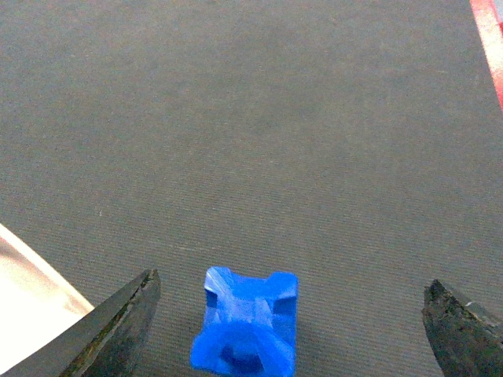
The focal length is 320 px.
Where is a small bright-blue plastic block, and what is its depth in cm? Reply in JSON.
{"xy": [247, 337], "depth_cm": 12.4}
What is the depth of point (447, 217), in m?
0.254
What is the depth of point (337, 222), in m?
0.255
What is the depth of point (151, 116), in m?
0.338
